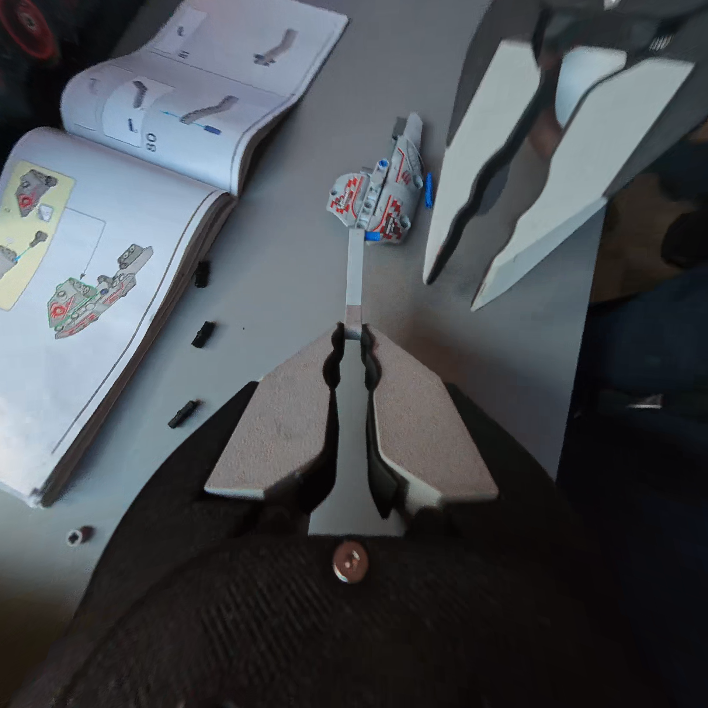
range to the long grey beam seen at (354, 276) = 5.8 inches
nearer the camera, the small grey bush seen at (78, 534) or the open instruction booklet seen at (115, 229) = The small grey bush
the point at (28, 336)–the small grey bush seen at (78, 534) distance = 4.3 inches
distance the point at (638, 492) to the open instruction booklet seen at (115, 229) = 12.6 inches
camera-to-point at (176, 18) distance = 9.2 inches
